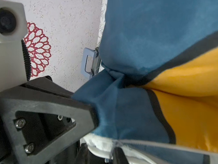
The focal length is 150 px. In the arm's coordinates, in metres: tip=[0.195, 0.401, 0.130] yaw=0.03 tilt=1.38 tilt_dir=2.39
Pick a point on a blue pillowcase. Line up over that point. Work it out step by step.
Blue pillowcase: pixel (187, 0)
Spot straight below the gripper: (139, 155)
Offset right in the image ~ 0.063 m
Offset up in the image ~ 0.065 m
Image right, in the arm's axes = (cos(yaw), sin(yaw)) = (cos(0.03), sin(0.03)) = (1.000, 0.030)
Image up, in the arm's axes = (-sin(yaw), cos(yaw)) = (-0.030, 1.000)
Move = offset right * image right + offset up * image up = 0.063 * (1.000, 0.030) + 0.065 * (-0.030, 1.000) = (0.061, 0.067) m
Target = tip + move = (0.195, 0.401) + (0.061, 0.067) = (0.256, 0.468) m
Distance to move = sqrt(0.061**2 + 0.067**2) = 0.091 m
Lined up before the move (within 0.02 m)? 0.091 >= 0.02, so no
